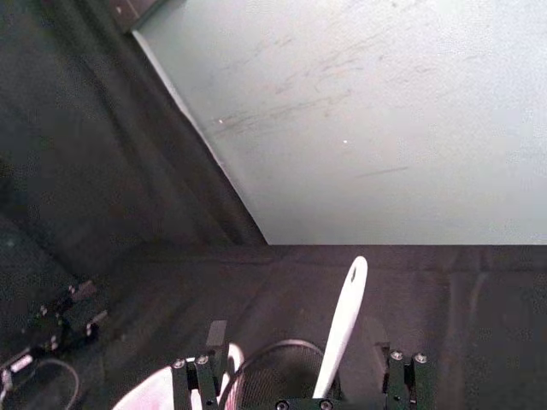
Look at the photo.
From the camera, how far is the spot at pixel x=489, y=147? Use mm. Just the number. -> 600
For this image, determine the depth of the spot at pixel x=175, y=171. Use mm. Just the number. -> 967
From the camera, how far is the spot at pixel x=147, y=334? Use mm. Just the number. -> 550
Depth difference? the spot at pixel x=256, y=179 vs. the spot at pixel x=326, y=125. Use mm. Just the number. -> 226
How far into the scene is the spot at pixel x=296, y=102, counting from the camera? Use mm. Just the number. -> 750
Let me know the depth of the spot at pixel x=387, y=210. Use mm. Just the number. -> 801
Length of the straight line joining the spot at pixel x=147, y=334 and the spot at pixel x=489, y=147? Use mm. Just the number. -> 677
